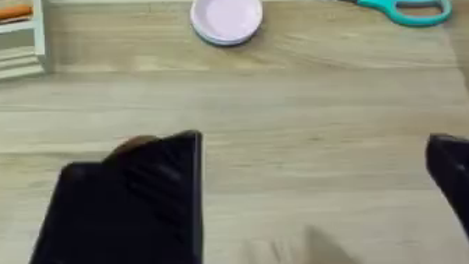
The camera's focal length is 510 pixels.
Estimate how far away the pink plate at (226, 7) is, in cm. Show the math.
True size ≈ 8.0 cm
Edge pixels: (190, 13), (261, 13)
Size in pixels = 261 − 190 = 71 px
Depth = focal length × true size ÷ size in pixels = 510 × 8.0 ÷ 71 = 57.5 cm
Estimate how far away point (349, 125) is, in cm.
53.3
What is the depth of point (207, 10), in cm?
58.4
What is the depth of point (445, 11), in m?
0.58
